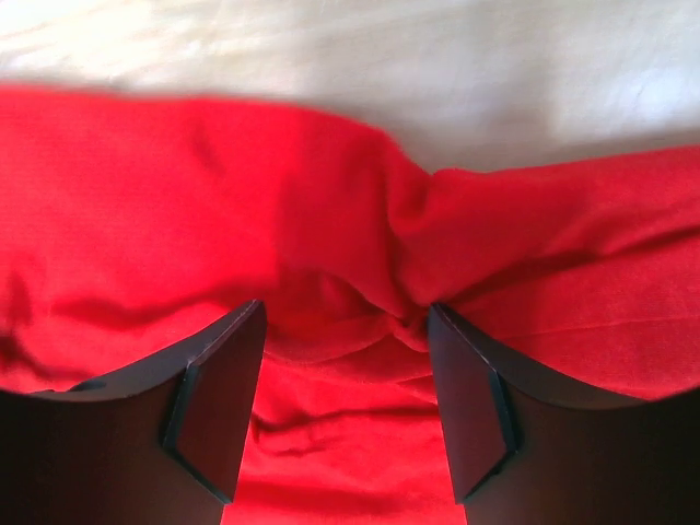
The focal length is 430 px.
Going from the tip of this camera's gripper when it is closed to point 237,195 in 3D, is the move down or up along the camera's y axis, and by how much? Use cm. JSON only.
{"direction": "up", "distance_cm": 4.2}

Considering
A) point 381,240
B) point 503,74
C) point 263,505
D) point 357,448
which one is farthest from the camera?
point 263,505

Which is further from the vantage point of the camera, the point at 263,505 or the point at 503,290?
the point at 263,505

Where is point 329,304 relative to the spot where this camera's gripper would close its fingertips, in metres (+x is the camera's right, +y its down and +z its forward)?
(-0.005, -0.002, 0.012)

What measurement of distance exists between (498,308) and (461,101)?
66 millimetres

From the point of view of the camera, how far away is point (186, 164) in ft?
0.518

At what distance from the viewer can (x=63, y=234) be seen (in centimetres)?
19.5

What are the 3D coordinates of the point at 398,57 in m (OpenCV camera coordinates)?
(0.014, -0.060, 0.125)

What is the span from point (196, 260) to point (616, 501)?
16.1 centimetres

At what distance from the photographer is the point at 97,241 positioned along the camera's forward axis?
189mm

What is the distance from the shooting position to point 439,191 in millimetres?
131

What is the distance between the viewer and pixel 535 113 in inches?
4.70

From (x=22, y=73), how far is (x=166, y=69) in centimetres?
7.2

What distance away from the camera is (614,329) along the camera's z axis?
0.130 m

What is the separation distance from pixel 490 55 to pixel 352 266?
0.249 feet

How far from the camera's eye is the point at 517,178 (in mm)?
122

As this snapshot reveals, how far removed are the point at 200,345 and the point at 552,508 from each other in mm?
78

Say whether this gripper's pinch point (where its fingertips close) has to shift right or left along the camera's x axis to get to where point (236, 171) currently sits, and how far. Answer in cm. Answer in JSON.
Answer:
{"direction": "left", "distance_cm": 3.8}

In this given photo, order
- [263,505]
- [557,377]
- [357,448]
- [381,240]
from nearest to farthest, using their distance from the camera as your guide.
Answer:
1. [557,377]
2. [381,240]
3. [357,448]
4. [263,505]

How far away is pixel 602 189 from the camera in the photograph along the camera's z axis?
0.376 feet

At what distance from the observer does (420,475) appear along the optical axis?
0.589ft

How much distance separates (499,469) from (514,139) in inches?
3.50

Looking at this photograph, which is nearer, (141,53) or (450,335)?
(450,335)

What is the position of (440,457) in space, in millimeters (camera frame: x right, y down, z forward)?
(36, 79, 172)

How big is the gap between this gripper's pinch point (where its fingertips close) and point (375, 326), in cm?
1.4

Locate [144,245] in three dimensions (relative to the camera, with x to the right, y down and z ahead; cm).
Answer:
(-8.8, -0.7, 18.2)

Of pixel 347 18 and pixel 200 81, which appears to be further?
pixel 200 81
